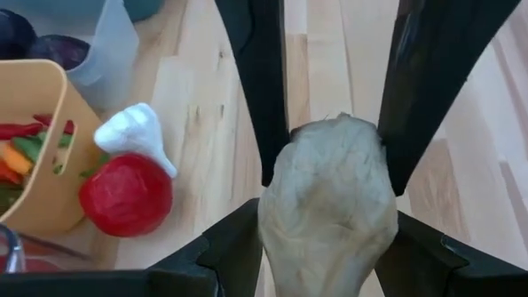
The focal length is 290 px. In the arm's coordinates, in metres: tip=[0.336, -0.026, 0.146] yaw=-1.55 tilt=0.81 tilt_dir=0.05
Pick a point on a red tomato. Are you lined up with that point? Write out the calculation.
Red tomato: pixel (125, 194)
Where the gripper would land, going straight down: (313, 213)
Offset right in the picture ≈ -0.133 m
Offset up in the picture ≈ 0.042 m
Picture right, in the arm's axes = (cos(yaw), sin(yaw)) = (cos(-1.55), sin(-1.55)) = (0.021, -1.000)
Picture up, in the arm's axes = (-sin(yaw), cos(yaw)) = (1.000, 0.021)
Move = offset right × picture right + offset up × picture up = -0.133 × (0.021, -1.000) + 0.042 × (1.000, 0.021) = (0.039, 0.134) m
New position = tip + move = (0.336, -0.026) + (0.039, 0.134) = (0.375, 0.108) m
Distance to move = √(0.039² + 0.134²) = 0.140 m
Lined up (within 0.02 m)? 0.140 ≥ 0.02, so no
